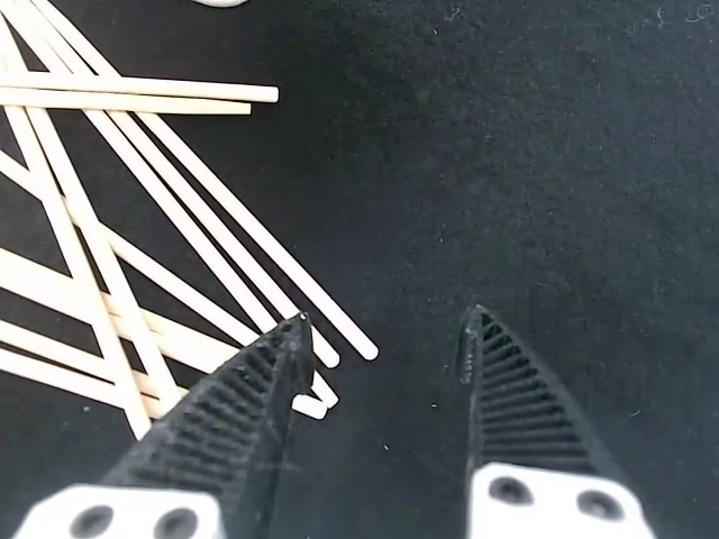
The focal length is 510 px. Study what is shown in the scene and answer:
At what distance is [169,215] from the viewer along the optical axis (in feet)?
0.606

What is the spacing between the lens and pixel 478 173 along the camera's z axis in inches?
8.46

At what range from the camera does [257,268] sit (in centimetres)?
18.5

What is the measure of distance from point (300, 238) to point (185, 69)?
3.26 inches

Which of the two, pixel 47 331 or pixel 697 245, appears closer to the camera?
pixel 47 331

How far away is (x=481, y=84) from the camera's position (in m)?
0.228

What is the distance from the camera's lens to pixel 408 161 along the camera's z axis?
0.690ft

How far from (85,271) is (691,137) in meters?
0.267

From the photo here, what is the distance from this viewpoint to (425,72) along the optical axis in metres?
0.223

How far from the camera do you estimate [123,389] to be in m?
0.162

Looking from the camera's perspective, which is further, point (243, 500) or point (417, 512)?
point (417, 512)

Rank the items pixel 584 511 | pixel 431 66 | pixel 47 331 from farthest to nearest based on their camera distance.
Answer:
pixel 431 66 → pixel 47 331 → pixel 584 511

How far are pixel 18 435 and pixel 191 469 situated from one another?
10.4 cm

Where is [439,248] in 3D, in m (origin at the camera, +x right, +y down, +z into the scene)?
(0.027, -0.009, 0.202)

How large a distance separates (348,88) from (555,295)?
0.122 metres

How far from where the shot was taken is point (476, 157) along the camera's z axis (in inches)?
8.54

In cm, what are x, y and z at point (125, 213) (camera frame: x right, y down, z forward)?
(-8.8, -2.0, 18.2)

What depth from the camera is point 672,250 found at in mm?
223

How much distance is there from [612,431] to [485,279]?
75 millimetres

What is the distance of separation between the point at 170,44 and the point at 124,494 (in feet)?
0.591

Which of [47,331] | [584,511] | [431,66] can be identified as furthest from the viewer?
[431,66]

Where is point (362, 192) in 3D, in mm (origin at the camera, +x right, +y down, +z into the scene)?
(-4, -31, 202)
